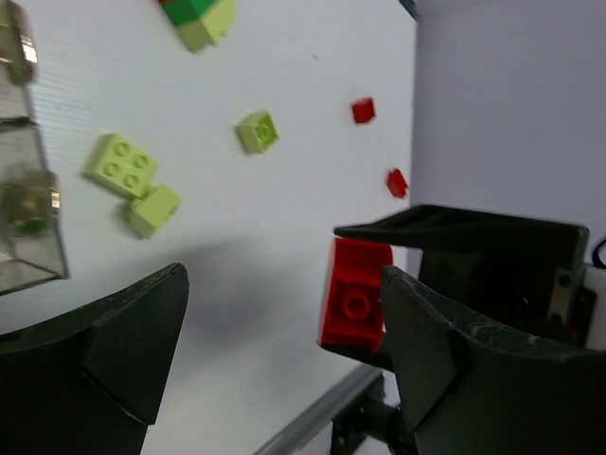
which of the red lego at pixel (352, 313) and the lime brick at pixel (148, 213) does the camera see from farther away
The lime brick sits farther back.

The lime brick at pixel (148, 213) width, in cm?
2.3 cm

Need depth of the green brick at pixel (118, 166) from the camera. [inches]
About 10.0 in from the camera.

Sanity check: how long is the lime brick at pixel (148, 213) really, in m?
About 0.043 m.

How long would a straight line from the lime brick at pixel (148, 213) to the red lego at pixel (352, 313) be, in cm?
Straight line: 16.1 cm.

